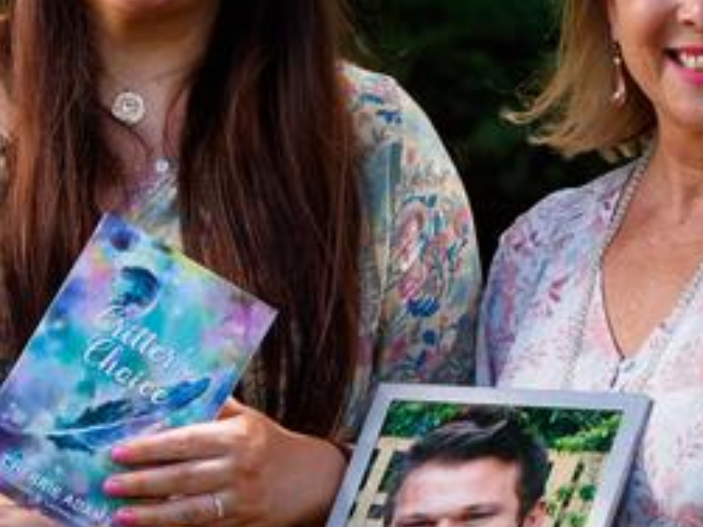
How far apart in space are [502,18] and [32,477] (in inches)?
207

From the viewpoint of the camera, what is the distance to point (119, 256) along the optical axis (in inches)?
119

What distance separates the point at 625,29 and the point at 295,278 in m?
0.57

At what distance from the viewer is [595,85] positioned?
358 centimetres

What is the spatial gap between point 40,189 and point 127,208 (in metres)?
0.14

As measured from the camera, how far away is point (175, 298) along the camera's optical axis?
3022mm

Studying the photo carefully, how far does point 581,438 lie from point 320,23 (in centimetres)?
79

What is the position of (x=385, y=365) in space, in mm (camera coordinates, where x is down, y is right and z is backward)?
(145, 48, -3402)

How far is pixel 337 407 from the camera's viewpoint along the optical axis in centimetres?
334

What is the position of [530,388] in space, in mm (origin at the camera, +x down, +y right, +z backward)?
(167, 241, -3221)

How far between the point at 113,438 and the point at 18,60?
0.64m

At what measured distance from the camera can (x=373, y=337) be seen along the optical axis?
3381mm

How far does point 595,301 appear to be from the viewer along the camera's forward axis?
3.36 metres

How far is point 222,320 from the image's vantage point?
119 inches

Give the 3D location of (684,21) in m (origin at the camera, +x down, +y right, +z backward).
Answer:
(-0.32, 0.44, -3.17)

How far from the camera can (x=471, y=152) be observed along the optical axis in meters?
7.70

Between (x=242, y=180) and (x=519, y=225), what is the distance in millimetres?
510

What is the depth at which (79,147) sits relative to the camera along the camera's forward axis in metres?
3.31
